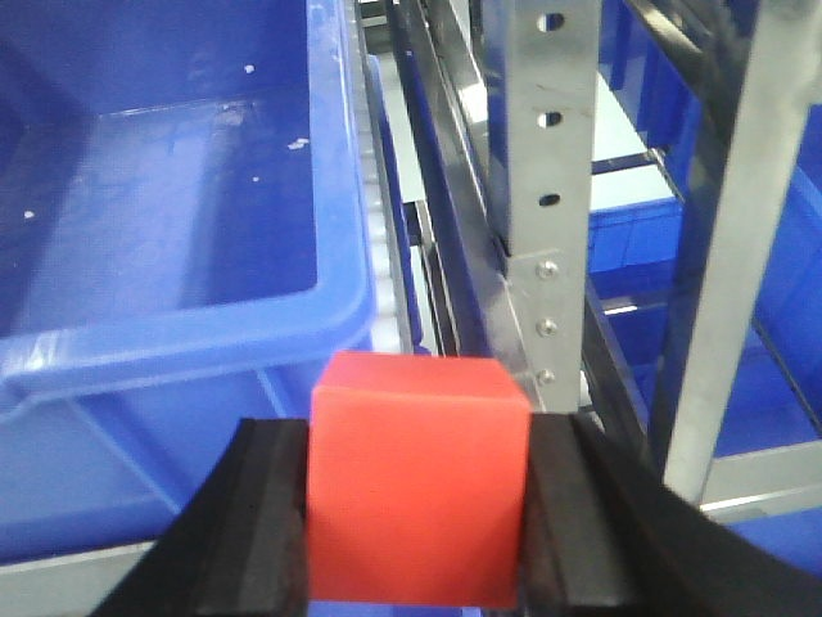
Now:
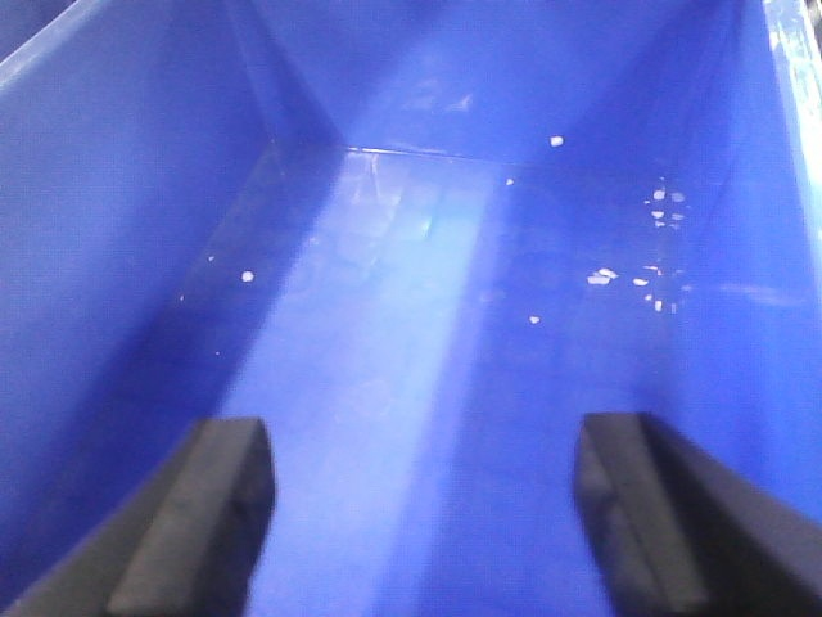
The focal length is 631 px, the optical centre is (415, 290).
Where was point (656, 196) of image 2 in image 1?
hidden
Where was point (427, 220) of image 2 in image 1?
[168, 144]
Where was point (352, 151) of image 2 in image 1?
[99, 117]
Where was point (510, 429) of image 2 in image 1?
[247, 241]
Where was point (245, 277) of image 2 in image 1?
[27, 215]
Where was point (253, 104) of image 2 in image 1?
[0, 92]
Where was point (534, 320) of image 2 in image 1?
[256, 179]
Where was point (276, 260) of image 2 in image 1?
[50, 199]
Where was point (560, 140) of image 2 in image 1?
[252, 68]
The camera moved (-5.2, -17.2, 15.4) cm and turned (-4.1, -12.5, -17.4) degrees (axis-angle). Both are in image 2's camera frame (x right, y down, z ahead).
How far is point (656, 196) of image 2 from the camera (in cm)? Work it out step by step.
Same point in image 1: hidden, so can't triangulate
Depth by eye: about 45.1 cm
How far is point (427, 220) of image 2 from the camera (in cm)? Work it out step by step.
Same point in image 1: (168, 144)
Lens distortion: small
Corrected for the turn = (168, 144) rotated by (4.1, 12.5, 17.4) degrees = (370, 59)
Disparity in y = 59 - 220 = -161 px
Pixels from centre = 59 - 290 = -231 px
Depth = (focal length * move down - pixels from centre * move ahead) / disparity = (631 * (-17.2) - (-231) * 15.4) / (-161) = (-10853.2 - (-3557.4)) / (-161) = -7295.8 / (-161) = 45.3 cm
